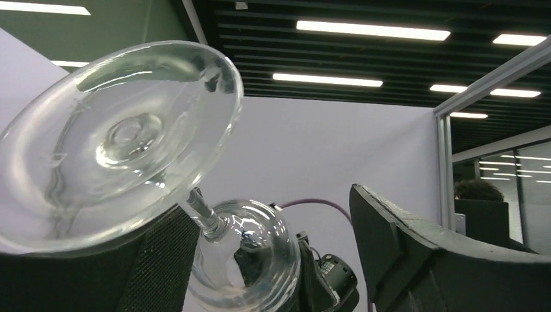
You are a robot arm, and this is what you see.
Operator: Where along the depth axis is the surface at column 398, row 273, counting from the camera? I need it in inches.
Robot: Maybe 3.6 in.
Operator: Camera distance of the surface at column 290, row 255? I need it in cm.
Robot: Maybe 18.5 cm.
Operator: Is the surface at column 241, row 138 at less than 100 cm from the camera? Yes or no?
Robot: Yes.
